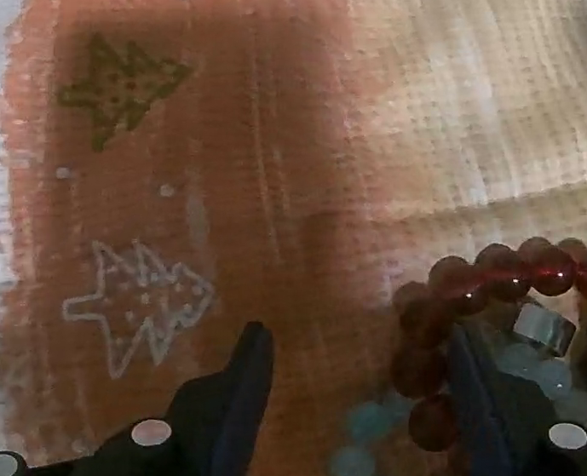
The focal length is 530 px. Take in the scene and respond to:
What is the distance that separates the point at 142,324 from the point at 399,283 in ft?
0.220

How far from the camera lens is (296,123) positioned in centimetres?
14.5

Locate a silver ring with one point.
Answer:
[545, 329]

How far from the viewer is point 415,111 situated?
0.474ft

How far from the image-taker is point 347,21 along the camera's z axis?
6.03 inches

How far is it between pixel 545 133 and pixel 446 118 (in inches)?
1.22

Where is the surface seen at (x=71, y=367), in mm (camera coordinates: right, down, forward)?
(-59, 34, 127)

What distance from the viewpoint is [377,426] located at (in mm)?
122

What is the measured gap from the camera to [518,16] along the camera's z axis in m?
0.151

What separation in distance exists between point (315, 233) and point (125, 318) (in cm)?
5.5

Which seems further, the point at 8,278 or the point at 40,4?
the point at 40,4

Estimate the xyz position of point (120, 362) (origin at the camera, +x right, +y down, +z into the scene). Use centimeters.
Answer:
(-4.5, 3.2, 12.8)

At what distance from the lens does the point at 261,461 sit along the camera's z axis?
121 millimetres

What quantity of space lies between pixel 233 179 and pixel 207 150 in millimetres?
12

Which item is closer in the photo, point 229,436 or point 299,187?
point 229,436

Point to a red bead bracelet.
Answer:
(529, 268)

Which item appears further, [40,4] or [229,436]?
[40,4]

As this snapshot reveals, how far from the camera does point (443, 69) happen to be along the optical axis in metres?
0.148

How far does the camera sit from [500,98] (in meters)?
0.144
